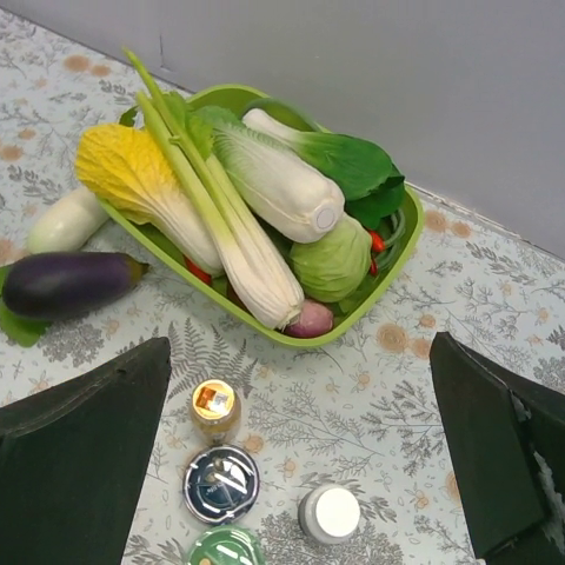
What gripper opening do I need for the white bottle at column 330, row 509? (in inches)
2.1 inches
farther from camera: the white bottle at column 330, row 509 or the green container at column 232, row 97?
the green container
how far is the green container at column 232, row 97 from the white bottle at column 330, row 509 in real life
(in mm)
526 millimeters
